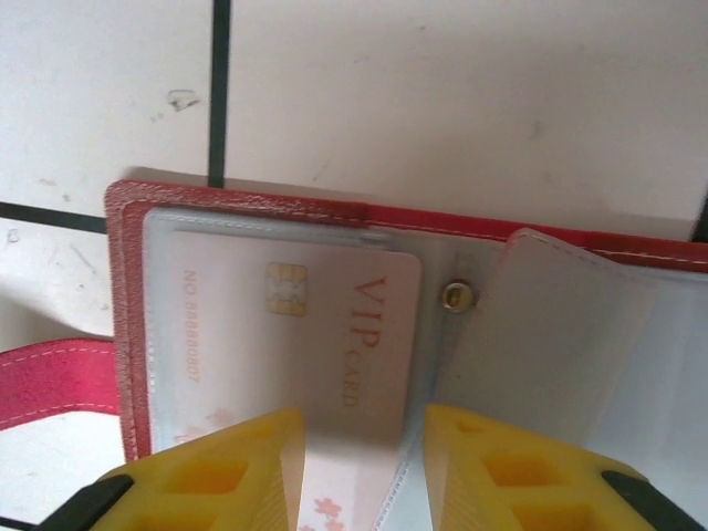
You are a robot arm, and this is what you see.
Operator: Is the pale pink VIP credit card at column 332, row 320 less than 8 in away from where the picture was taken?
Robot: Yes.
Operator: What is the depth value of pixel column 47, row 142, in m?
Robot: 0.098
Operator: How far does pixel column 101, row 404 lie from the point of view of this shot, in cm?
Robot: 11.5
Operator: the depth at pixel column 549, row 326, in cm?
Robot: 8.3
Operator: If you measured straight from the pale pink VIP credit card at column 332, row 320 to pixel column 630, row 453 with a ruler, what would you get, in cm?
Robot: 6.9
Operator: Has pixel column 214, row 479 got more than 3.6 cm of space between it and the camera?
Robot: Yes.
